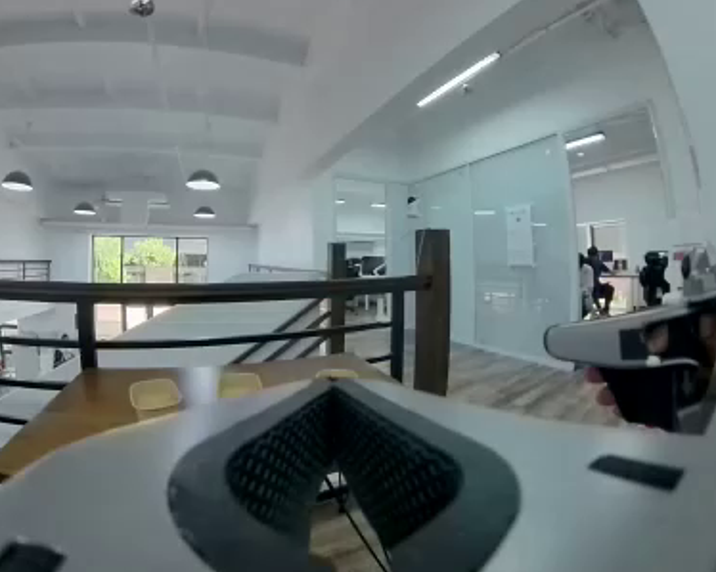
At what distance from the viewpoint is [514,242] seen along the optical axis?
129.45 inches

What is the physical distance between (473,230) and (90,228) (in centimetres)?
754.0

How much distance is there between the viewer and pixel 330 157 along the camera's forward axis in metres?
2.956

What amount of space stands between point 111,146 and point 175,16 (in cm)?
338.1

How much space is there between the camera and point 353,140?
2.462 meters

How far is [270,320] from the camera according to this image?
9.282 feet

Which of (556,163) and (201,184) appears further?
(201,184)

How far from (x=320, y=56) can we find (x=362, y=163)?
1.856 m

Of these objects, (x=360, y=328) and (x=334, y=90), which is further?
(x=334, y=90)

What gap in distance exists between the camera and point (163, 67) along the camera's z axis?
2.872m

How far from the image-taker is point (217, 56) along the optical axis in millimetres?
2915

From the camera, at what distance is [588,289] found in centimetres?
330.2

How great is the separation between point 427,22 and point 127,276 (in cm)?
652.4

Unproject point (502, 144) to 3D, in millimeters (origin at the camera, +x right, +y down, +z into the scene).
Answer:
(1820, -1675, 3114)

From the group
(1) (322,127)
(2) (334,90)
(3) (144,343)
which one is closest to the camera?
(3) (144,343)

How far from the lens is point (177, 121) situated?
416.3cm

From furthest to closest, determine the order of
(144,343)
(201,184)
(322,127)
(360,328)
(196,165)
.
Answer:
(196,165) → (201,184) → (322,127) → (360,328) → (144,343)

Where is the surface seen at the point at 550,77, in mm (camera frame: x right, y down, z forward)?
(2075, -2059, 2250)

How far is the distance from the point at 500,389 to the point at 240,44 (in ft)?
16.447

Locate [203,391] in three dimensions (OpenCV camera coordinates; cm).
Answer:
(-44.3, 32.4, 77.8)

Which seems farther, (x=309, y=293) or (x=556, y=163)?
(x=556, y=163)

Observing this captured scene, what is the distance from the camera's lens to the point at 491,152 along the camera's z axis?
3285 mm

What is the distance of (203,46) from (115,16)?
3.976 feet
